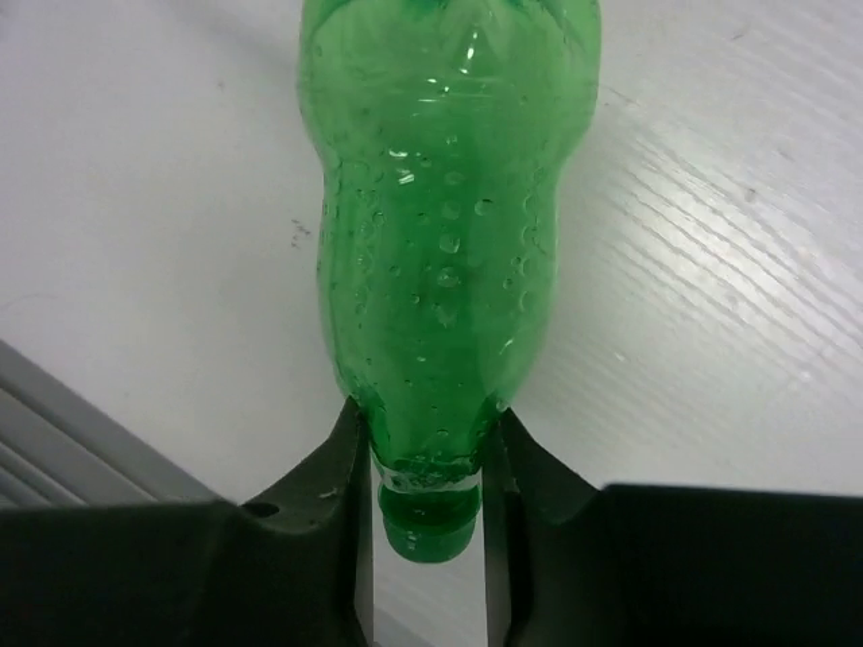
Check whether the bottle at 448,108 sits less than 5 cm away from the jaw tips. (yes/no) No
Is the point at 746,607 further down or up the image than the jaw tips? Down
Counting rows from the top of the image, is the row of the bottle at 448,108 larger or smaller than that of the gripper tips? Smaller
